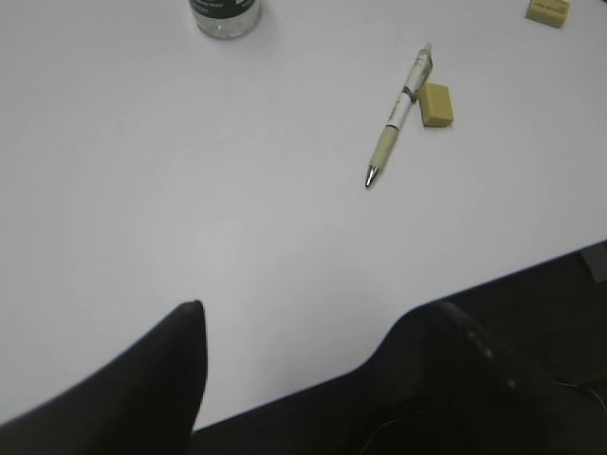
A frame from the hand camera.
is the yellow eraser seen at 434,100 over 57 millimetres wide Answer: No
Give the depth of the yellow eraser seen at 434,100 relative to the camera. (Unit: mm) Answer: 367
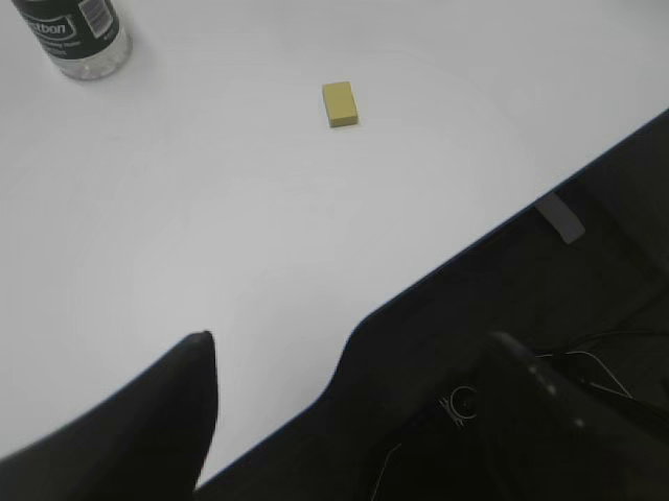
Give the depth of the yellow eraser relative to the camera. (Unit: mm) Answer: 380
